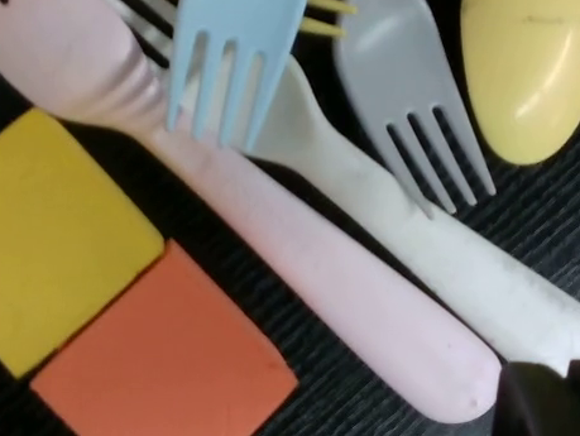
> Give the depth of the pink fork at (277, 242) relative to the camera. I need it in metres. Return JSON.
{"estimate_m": 0.174}
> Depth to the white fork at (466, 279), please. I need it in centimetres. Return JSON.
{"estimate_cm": 18.0}
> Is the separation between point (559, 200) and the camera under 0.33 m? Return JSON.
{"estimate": true}
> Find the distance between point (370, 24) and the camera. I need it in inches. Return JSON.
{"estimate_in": 6.9}
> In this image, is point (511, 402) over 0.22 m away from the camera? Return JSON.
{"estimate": false}
